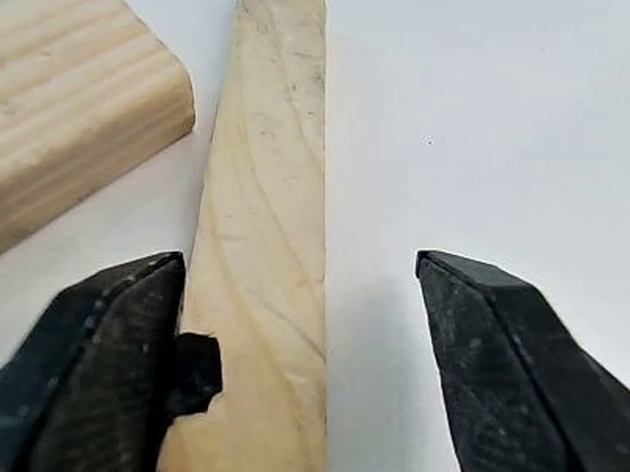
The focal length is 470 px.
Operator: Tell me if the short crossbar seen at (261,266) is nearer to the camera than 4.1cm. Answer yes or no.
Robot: No
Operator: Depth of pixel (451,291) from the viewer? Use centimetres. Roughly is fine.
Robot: Depth: 8cm.
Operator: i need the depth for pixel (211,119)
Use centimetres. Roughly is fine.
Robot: Its depth is about 14cm.
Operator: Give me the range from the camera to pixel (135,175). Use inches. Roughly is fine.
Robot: About 5in from the camera.
